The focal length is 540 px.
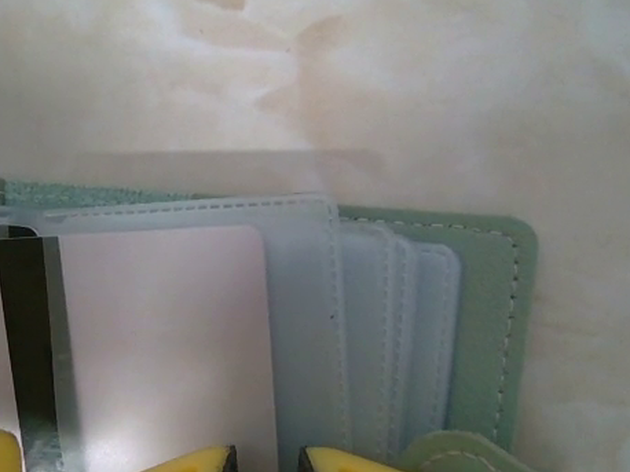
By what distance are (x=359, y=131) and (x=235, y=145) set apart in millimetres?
22

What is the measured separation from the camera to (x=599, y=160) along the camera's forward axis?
0.086m

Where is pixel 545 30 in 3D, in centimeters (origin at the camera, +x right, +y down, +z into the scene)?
(3.5, -3.1, 8.7)

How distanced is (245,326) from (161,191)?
33 millimetres

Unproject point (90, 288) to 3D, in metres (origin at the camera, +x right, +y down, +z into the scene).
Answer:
(-0.040, 0.009, 0.093)

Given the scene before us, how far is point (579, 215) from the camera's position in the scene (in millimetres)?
87

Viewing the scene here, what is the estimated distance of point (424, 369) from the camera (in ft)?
0.286

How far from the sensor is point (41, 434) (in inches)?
3.80

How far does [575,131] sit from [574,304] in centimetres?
2.7

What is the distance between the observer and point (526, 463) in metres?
0.090

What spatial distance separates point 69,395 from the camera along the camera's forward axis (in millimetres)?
94

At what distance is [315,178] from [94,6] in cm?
5.5

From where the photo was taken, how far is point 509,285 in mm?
88

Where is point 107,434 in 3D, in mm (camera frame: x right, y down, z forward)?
(-38, 36, 93)

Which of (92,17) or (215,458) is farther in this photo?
(92,17)

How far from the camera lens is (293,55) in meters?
0.095

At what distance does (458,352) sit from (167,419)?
0.051 meters

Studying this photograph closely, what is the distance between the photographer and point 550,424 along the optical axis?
3.50 inches

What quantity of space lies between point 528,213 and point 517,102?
0.017m
